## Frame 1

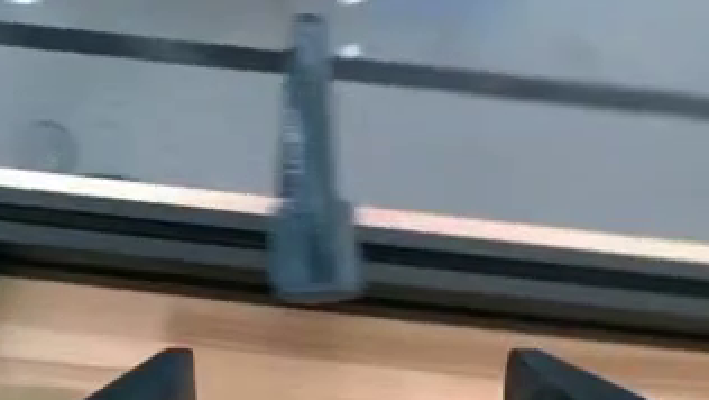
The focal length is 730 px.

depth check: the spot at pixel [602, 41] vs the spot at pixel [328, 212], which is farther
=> the spot at pixel [602, 41]
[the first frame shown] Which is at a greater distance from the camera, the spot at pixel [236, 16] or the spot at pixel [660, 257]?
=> the spot at pixel [236, 16]
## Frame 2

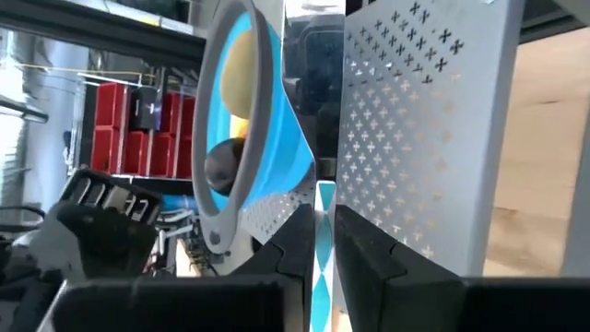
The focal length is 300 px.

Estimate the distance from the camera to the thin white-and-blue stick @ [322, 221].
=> 0.10 m
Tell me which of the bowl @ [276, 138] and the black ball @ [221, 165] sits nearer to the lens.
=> the bowl
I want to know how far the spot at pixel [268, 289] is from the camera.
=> 0.03 m
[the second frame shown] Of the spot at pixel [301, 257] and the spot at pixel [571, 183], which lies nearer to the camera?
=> the spot at pixel [301, 257]
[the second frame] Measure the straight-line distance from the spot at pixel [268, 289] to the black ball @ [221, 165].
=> 0.24 m
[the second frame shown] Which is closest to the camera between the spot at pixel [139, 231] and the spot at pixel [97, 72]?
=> the spot at pixel [139, 231]
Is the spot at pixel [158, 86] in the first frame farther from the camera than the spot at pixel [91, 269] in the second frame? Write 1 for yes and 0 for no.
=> 1
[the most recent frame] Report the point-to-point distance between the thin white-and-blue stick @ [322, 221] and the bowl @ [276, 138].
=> 0.11 m
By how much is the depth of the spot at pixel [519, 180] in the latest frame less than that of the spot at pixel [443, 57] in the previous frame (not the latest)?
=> 1.39 m
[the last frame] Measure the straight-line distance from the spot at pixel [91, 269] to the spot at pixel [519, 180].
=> 0.32 m
